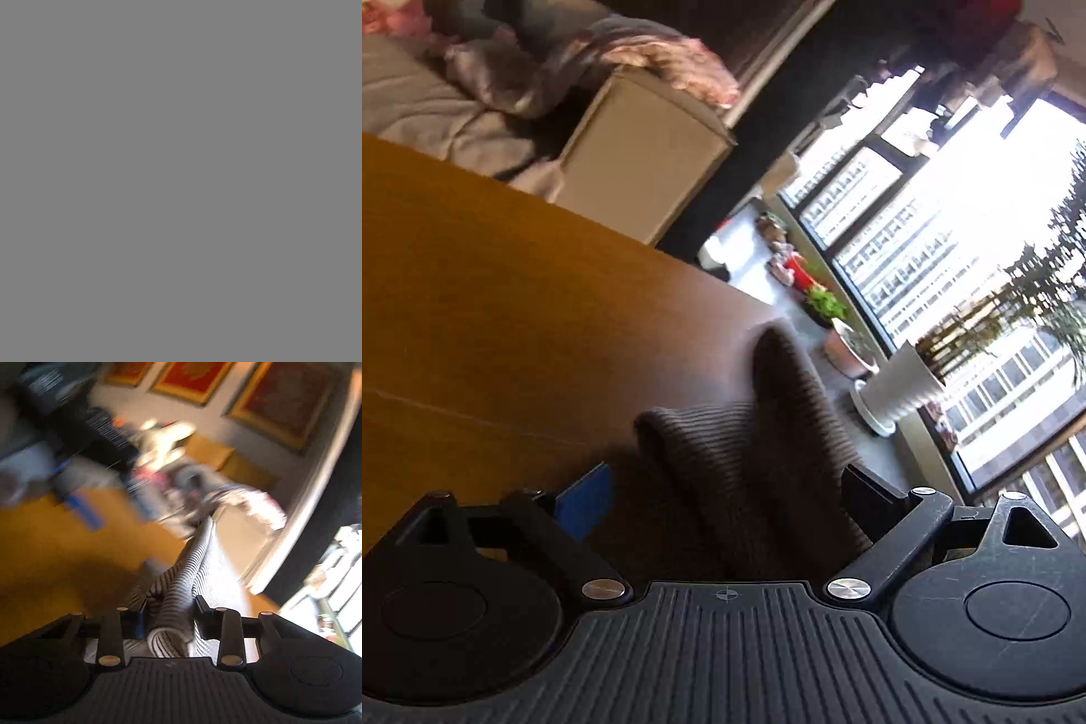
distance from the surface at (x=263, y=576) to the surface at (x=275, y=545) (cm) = 19
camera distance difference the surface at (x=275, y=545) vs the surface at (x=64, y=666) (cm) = 100
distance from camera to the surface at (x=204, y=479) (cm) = 133
